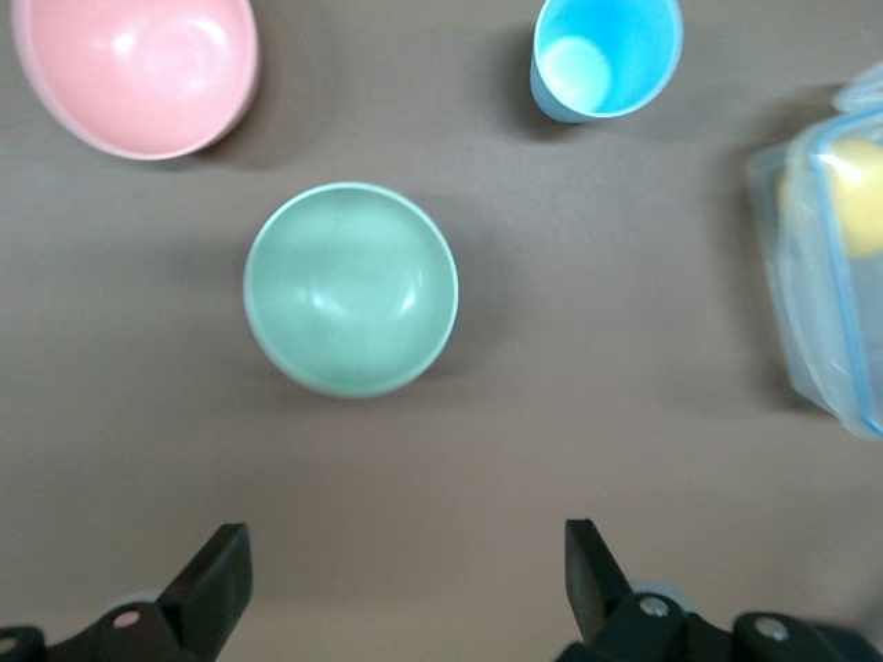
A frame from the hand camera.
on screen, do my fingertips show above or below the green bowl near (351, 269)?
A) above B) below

B

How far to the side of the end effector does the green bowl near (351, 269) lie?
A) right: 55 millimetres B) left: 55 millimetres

B

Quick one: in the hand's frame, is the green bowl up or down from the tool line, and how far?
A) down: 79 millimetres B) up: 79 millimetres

B

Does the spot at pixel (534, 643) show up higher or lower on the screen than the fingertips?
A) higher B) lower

B

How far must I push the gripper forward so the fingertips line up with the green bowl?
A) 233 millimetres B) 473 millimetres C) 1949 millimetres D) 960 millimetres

A

